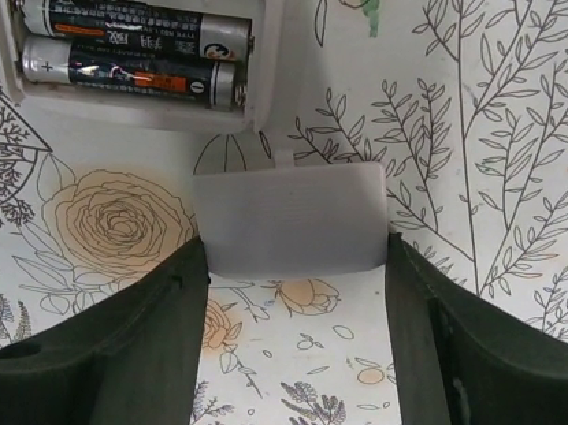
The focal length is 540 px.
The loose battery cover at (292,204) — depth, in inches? It's about 5in away.
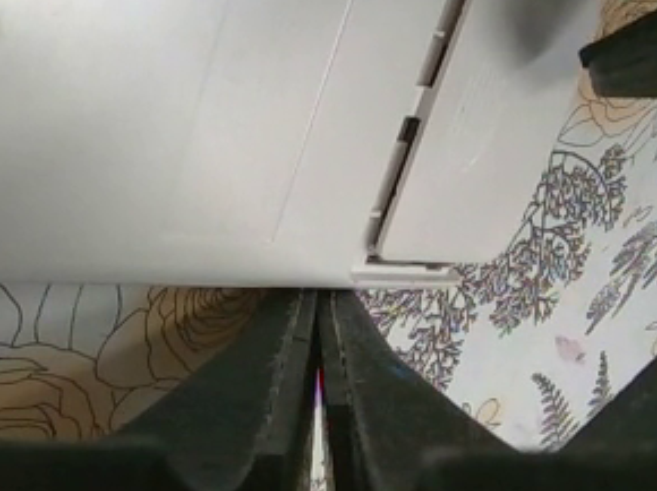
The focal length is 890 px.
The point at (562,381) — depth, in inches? It's about 9in away.
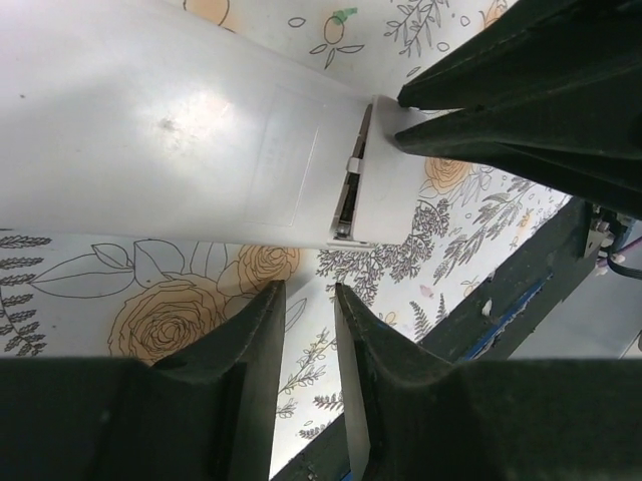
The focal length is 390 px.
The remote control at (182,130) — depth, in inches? It's about 4in away.
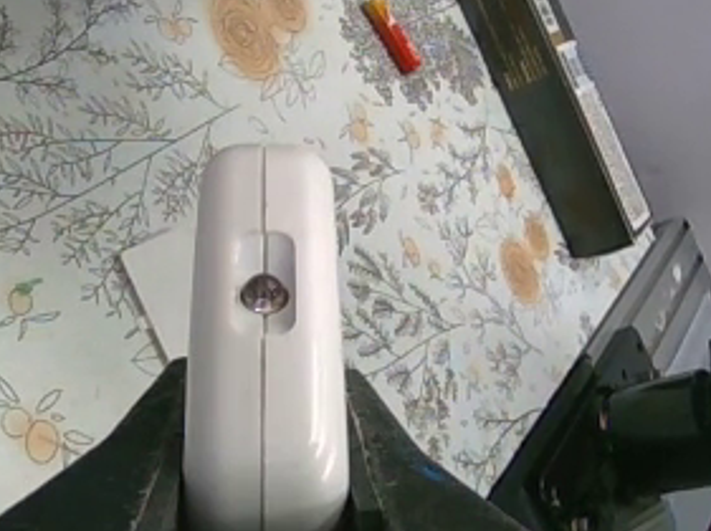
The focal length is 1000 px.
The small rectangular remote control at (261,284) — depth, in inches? It's about 4in away.
